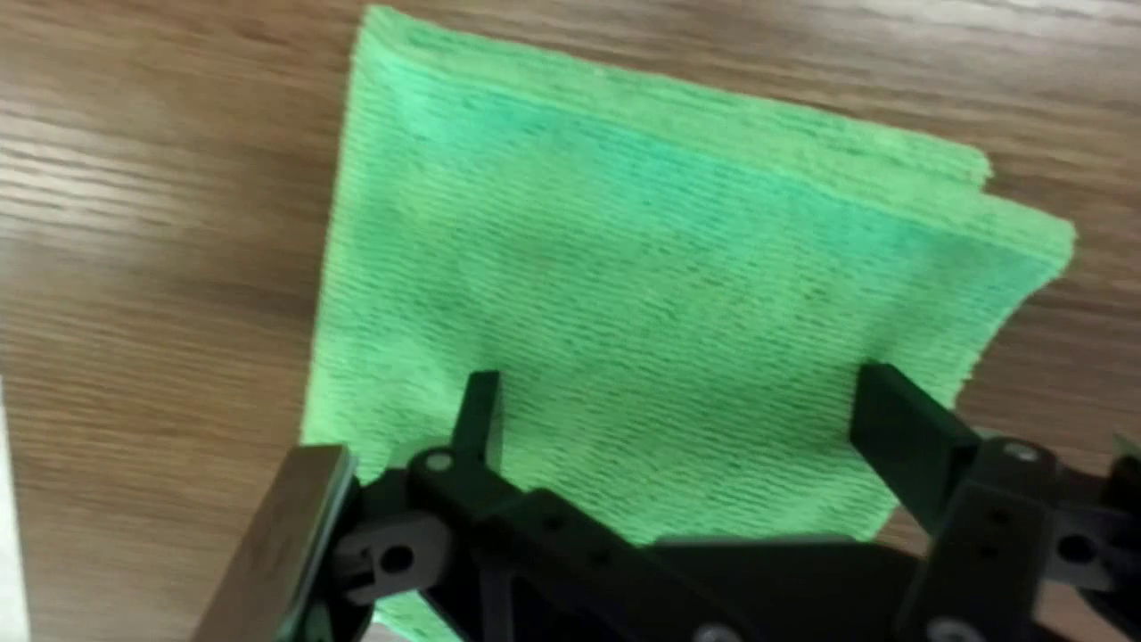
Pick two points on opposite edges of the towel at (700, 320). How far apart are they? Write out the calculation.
True size ~ 15.9 cm
Endpoints: (329, 233), (962, 382)
Apparent size = sqrt((962 - 329)**2 + (382 - 233)**2) = 650 px
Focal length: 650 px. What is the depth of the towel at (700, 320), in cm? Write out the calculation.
Depth = focal length * true size / apparent size = 650 * 15.9 / 650 = 15.9 cm
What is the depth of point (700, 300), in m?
0.157
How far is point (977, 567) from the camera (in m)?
0.081
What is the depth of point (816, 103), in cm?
14.7
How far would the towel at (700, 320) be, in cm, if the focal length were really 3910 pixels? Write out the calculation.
Depth = focal length * true size / apparent size = 3910 * 15.9 / 650 = 95.6 cm
